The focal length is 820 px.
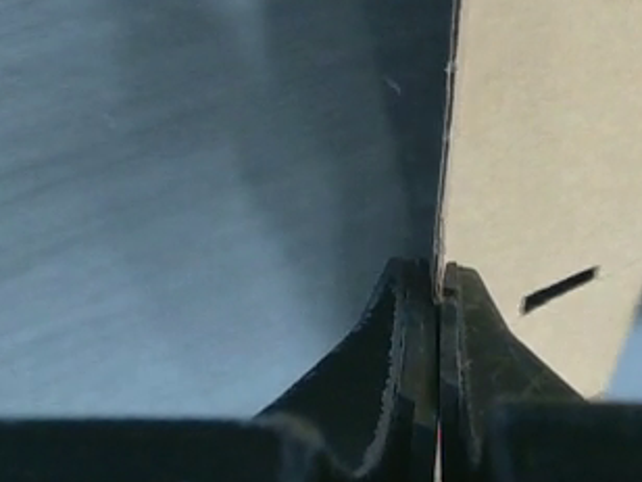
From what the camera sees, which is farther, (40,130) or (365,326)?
(40,130)

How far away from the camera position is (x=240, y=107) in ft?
0.580

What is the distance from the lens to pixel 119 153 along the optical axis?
0.173 metres

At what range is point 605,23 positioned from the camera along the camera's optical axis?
0.189 meters

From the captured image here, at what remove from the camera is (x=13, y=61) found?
0.520ft

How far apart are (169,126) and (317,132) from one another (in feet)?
0.106

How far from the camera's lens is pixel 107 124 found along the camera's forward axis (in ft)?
0.557

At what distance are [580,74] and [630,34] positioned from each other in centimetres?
1.7

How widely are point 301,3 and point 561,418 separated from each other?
14.9cm

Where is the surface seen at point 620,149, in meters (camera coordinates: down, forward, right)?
(-0.024, 0.210, 0.080)

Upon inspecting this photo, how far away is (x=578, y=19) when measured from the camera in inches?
7.29

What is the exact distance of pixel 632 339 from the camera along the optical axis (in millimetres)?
257

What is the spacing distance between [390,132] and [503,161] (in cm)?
2.9

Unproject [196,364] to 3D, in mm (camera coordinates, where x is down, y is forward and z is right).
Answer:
(29, 205, -29)

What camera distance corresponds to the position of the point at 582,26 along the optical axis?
0.611 ft

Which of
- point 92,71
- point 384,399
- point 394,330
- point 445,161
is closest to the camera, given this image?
point 384,399

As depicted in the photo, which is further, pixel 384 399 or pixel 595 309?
pixel 595 309

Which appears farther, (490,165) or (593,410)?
(490,165)

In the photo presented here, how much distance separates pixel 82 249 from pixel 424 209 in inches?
3.14

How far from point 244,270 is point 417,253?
0.148 ft

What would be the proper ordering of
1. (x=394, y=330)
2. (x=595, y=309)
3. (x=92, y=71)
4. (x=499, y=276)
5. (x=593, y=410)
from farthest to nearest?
(x=595, y=309) → (x=499, y=276) → (x=92, y=71) → (x=394, y=330) → (x=593, y=410)

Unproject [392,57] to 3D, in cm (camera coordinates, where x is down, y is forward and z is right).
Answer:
(-4.1, 18.3, 1.6)

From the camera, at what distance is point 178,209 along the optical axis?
18.4 centimetres
